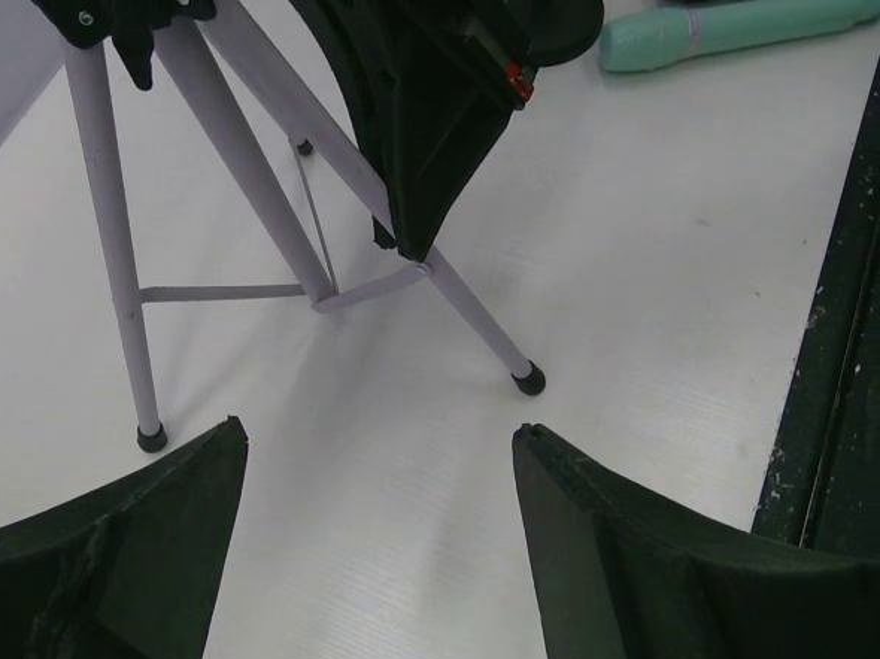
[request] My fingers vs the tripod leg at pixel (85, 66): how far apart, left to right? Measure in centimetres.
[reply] 11.1 centimetres left
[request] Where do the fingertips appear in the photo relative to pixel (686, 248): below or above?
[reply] below
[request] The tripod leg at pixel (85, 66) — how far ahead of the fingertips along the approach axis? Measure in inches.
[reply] 5.4 inches
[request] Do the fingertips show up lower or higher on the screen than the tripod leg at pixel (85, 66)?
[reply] lower
